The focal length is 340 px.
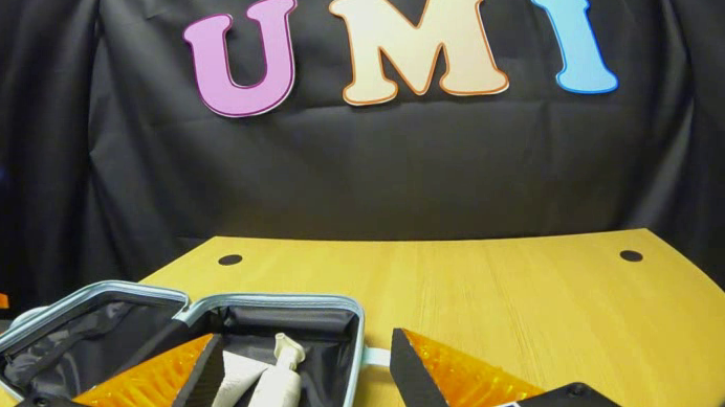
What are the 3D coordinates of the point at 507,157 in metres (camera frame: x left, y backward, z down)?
(-0.335, -0.709, -0.115)

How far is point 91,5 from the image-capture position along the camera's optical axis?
0.600 m

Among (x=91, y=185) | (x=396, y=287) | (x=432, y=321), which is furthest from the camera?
(x=91, y=185)

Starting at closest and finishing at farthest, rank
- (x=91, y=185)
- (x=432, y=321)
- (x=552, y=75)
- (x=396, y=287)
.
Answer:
(x=432, y=321) < (x=396, y=287) < (x=552, y=75) < (x=91, y=185)

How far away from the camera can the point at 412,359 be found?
0.413ft

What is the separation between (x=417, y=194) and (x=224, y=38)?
65.0cm

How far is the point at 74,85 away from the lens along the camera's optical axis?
25.51 inches

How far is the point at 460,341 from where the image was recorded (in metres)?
0.400

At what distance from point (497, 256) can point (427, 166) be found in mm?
271

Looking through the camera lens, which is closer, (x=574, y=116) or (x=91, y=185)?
(x=574, y=116)

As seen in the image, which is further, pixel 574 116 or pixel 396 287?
pixel 574 116

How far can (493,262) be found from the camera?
2.081 ft

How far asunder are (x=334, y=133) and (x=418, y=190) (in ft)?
0.799

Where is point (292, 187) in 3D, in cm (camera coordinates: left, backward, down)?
(16.8, -79.9, -4.3)

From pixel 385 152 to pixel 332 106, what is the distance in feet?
0.557

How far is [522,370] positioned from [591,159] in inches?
23.94

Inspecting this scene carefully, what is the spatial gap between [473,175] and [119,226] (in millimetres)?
1022

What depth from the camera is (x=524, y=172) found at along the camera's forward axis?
2.333ft

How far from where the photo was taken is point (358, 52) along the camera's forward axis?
27.60 inches

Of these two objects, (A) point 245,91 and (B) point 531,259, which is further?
(A) point 245,91

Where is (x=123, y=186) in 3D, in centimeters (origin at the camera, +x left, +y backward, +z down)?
(70.3, -80.6, -5.5)

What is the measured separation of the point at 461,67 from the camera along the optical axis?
680mm

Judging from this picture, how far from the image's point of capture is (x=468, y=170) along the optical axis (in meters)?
0.731
